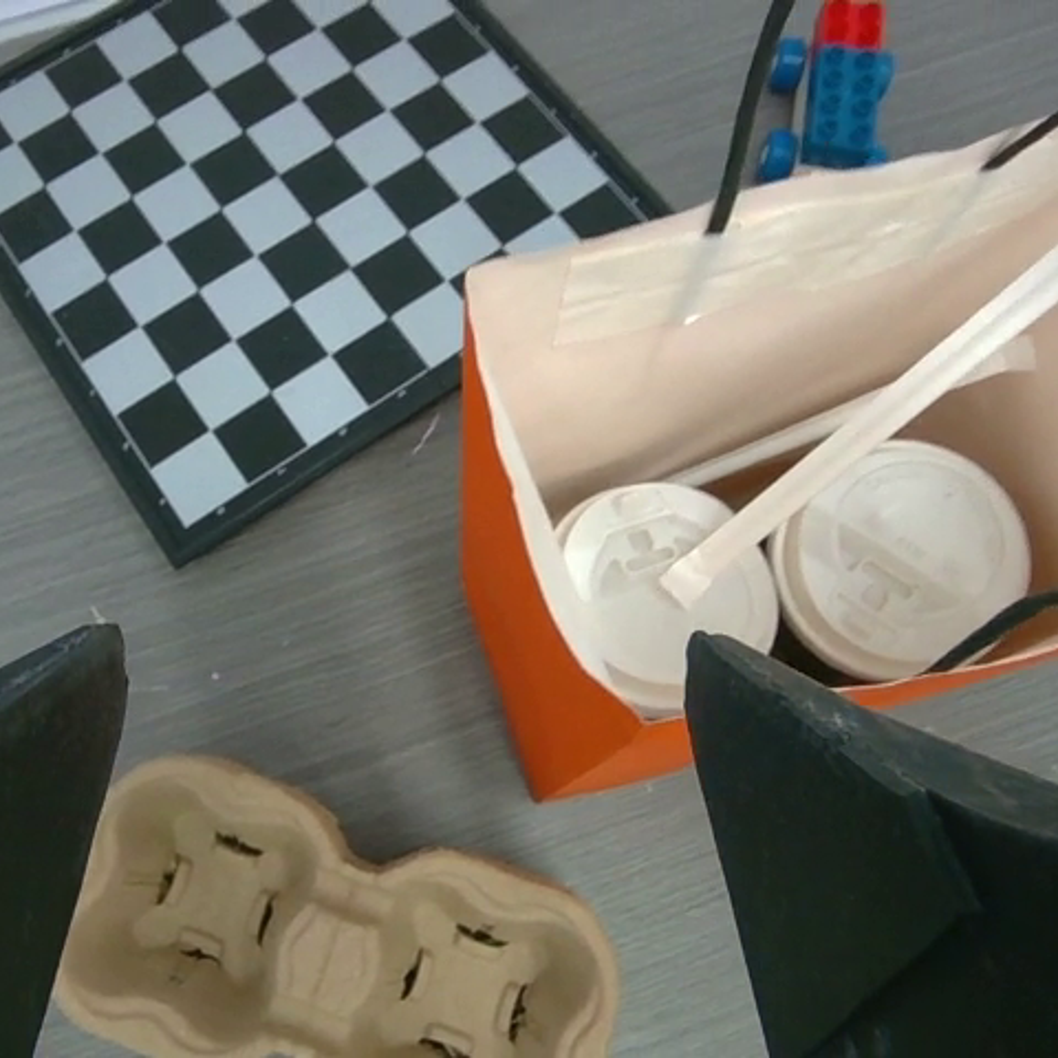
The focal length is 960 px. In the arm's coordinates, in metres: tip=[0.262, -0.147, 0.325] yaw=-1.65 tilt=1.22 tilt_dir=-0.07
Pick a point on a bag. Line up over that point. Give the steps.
Bag: at (682, 369)
Going straight down, the gripper lands at: (420, 802)
Error right in the image ~ 0.083 m
Error up in the image ~ 0.117 m
Image right, in the arm's axes = (cos(yaw), sin(yaw)) = (cos(-1.65), sin(-1.65)) = (-0.079, -0.997)
Image up, in the arm's axes = (-sin(yaw), cos(yaw)) = (0.997, -0.079)
Move = error right * image right + error up * image up = 0.083 * (-0.079, -0.997) + 0.117 * (0.997, -0.079) = (0.110, -0.092) m
Target = tip + move = (0.262, -0.147) + (0.110, -0.092) = (0.372, -0.239) m
Length of the move = sqrt(0.110**2 + (-0.092)**2) = 0.143 m
Lined up before moving (within 0.02 m)? 0.143 >= 0.02, so no
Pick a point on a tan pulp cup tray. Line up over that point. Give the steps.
Tan pulp cup tray: at (258, 948)
Going straight down, the gripper lands at: (420, 802)
Error right in the image ~ -0.065 m
Error up in the image ~ -0.061 m
Image right, in the arm's axes = (cos(yaw), sin(yaw)) = (cos(-1.65), sin(-1.65)) = (-0.079, -0.997)
Image up, in the arm's axes = (-sin(yaw), cos(yaw)) = (0.997, -0.079)
Move = error right * image right + error up * image up = -0.065 * (-0.079, -0.997) + (-0.061) * (0.997, -0.079) = (-0.056, 0.070) m
Target = tip + move = (0.262, -0.147) + (-0.056, 0.070) = (0.206, -0.077) m
Length of the move = sqrt((-0.056)**2 + 0.070**2) = 0.090 m
Lined up before moving (within 0.02 m)? 0.090 >= 0.02, so no
